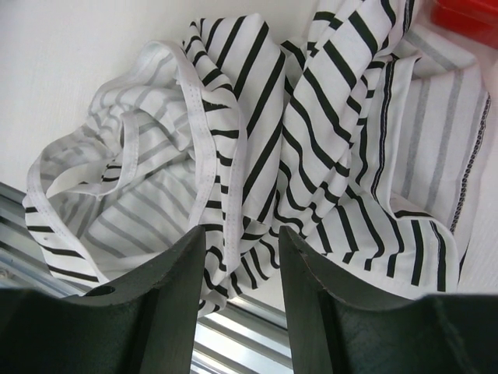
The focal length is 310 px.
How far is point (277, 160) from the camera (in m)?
0.20
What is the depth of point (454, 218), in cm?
22.3
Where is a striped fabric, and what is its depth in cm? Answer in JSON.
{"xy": [339, 135], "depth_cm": 18.2}
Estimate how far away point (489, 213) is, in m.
0.22
